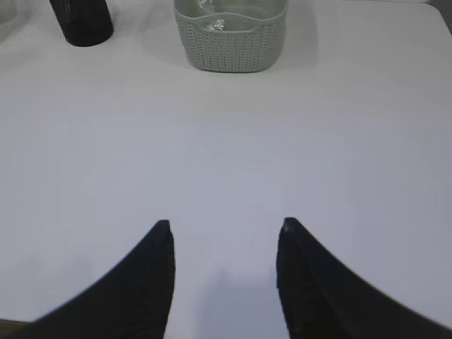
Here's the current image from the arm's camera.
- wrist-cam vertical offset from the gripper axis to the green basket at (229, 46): Up 15 millimetres.
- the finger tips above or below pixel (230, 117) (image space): Below.
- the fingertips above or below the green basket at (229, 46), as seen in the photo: Below.
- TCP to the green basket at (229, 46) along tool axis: 381 millimetres.
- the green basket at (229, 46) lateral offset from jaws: Right 15 millimetres.
